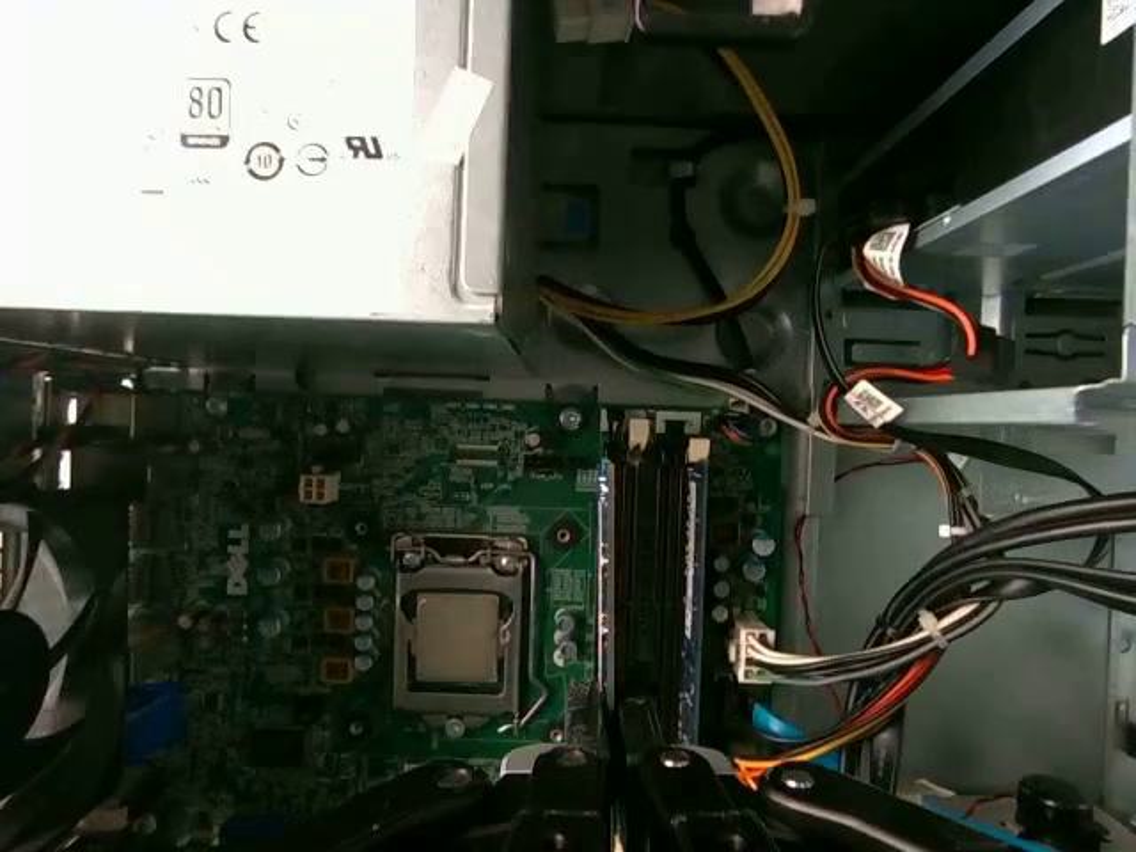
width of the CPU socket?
I'd estimate 1.8 in.

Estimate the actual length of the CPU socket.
I'd guess 2.6 in.

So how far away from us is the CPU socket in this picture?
10.1 in or so.

